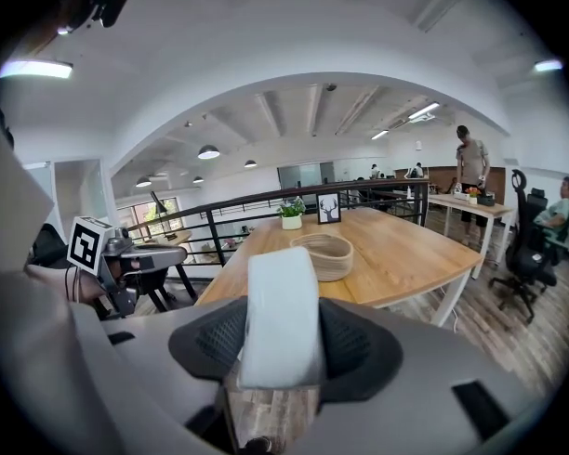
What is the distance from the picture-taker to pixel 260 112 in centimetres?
383.2

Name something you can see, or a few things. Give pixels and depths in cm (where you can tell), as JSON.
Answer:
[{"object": "basket", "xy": [323, 254]}, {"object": "pack", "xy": [281, 317], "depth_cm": 8.3}]

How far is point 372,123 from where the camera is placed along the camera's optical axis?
432.0 centimetres

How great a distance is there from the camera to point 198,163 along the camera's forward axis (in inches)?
234.06

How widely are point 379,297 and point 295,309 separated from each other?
1.042 ft

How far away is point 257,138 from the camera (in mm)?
5675

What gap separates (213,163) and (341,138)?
6493 mm

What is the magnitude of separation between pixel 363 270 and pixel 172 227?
8346mm

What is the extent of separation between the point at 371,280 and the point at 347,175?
7131 mm

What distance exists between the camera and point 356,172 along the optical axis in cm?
618.2

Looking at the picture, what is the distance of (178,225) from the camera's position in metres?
6.470

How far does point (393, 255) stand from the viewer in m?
0.424

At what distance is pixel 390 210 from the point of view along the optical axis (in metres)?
2.811

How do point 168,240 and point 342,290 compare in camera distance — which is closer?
point 342,290

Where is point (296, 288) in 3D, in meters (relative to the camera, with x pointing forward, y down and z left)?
(0.095, 0.043, -0.008)

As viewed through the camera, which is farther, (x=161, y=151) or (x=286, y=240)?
(x=161, y=151)

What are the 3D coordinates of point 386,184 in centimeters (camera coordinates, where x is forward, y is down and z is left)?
(124.1, -44.9, -105.4)

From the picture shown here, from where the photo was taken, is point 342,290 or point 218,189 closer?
point 342,290
